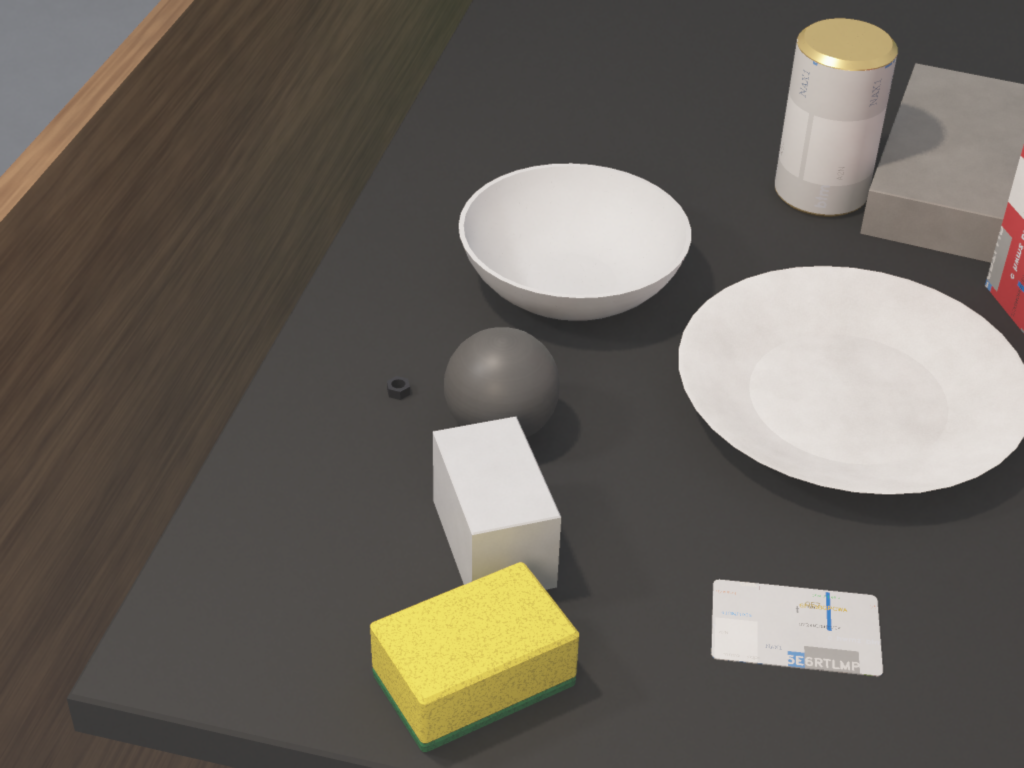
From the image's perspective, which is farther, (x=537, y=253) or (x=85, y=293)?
(x=537, y=253)

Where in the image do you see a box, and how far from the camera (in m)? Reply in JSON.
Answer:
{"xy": [495, 501], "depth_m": 0.805}

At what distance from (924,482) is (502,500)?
0.793ft

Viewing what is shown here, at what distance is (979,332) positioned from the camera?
0.973 metres

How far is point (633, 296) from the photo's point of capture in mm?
962

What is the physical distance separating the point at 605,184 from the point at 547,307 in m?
0.137

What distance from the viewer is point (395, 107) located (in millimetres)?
1510

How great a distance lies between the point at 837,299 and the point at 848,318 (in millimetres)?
15

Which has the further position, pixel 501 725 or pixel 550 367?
pixel 550 367

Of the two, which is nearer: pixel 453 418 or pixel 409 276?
pixel 453 418

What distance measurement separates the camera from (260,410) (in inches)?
36.81

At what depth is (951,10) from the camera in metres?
1.341

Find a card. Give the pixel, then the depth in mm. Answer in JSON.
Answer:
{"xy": [796, 628], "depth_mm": 815}

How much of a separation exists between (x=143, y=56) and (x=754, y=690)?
1.696 ft

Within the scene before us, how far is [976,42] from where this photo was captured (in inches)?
51.15

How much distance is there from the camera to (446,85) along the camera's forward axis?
4.024 ft

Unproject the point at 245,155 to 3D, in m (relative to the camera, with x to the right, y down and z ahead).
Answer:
(-0.193, -0.166, 1.144)

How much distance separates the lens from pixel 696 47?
4.206ft

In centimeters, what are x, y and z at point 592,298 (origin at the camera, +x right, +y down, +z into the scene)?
(4.8, -5.2, 95.1)
